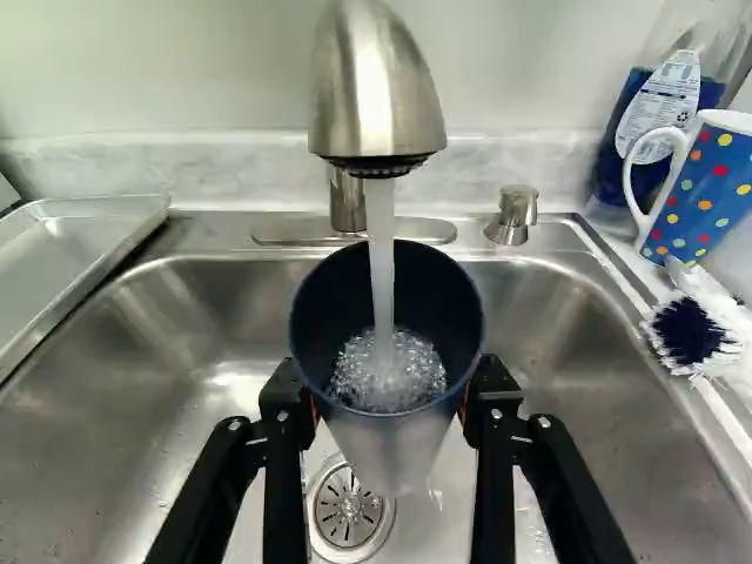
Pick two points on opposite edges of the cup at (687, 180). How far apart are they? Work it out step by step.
True size ~ 13.2 cm
Endpoints: (687, 132), (687, 263)
Size in pixels = 263 - 132 = 131 px
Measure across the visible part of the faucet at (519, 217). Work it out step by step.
True size ~ 4.3 cm
Endpoints: (499, 209), (534, 223)
Size in pixels = sqrt((534 - 499)**2 + (223 - 209)**2) = 38 px
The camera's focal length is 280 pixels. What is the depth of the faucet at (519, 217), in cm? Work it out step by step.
Distance from the camera = focal length * true size / size in pixels = 280 * 4.3 / 38 = 31.7 cm
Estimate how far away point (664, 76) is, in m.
0.266
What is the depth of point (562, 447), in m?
0.108
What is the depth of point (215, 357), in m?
0.428
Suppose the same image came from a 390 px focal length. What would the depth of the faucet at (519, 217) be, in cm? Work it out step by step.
Distance from the camera = focal length * true size / size in pixels = 390 * 4.3 / 38 = 44.1 cm
